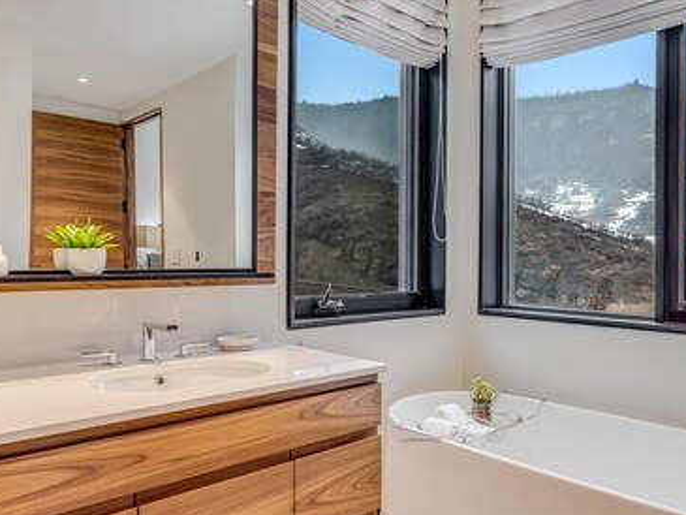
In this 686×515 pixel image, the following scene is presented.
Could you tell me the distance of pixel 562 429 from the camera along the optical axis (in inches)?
89.2

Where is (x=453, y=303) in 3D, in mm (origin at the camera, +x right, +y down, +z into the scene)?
(547, 232, 2817)

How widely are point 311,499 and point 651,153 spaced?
1.94m

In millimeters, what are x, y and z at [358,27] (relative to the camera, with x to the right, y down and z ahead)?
(62, -934, 2408)

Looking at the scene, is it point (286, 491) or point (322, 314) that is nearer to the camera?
point (286, 491)

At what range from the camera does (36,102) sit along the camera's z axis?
5.12 ft

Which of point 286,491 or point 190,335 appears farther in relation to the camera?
point 190,335

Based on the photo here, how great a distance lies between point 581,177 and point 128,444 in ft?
7.34

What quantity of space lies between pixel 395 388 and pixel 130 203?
4.53 feet

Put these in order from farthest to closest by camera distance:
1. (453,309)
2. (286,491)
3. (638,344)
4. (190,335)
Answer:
1. (453,309)
2. (638,344)
3. (190,335)
4. (286,491)

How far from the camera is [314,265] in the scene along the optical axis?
94.1 inches

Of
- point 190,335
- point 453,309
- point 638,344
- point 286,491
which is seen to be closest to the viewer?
point 286,491

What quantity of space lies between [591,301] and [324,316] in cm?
121

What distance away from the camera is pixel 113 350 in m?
1.68

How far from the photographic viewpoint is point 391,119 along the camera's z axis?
9.12ft

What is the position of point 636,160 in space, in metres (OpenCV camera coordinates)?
(1.23, -0.40, 2.43)

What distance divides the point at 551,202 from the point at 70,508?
2.35 meters

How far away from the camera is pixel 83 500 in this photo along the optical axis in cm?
107

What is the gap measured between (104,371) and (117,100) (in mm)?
785

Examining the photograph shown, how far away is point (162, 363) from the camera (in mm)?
1633

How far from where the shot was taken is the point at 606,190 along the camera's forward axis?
99.4 inches

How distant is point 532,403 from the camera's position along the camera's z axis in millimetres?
2368

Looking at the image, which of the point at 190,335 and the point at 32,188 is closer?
the point at 32,188
